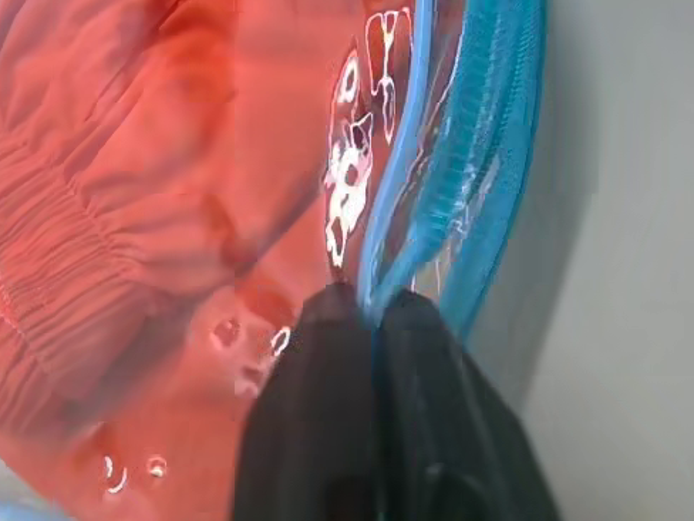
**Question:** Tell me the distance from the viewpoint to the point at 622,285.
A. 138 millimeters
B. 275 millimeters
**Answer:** A.

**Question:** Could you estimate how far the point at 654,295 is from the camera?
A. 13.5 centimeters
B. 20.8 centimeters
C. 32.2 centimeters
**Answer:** A.

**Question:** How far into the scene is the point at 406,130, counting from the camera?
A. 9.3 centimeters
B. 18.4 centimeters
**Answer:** A.

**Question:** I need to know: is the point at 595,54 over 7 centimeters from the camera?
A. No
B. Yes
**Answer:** B.

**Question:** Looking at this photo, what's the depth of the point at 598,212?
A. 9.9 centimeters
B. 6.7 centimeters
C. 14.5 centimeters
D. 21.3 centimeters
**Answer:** C.

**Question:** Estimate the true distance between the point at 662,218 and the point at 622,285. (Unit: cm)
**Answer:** 1.9 centimeters

